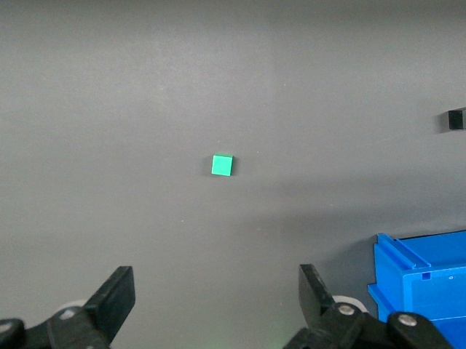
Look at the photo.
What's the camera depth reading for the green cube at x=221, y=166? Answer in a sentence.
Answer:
Along the camera's viewing axis, the green cube at x=221, y=166 is 53.7 centimeters out.
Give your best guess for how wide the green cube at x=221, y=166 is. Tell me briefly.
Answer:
The green cube at x=221, y=166 measures 3.9 centimeters across.
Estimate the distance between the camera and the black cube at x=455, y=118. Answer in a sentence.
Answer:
In camera coordinates, the black cube at x=455, y=118 has a depth of 52.7 centimeters.
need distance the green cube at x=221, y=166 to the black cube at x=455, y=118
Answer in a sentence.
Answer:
The 3D distance between the green cube at x=221, y=166 and the black cube at x=455, y=118 comes to 45.0 centimeters.
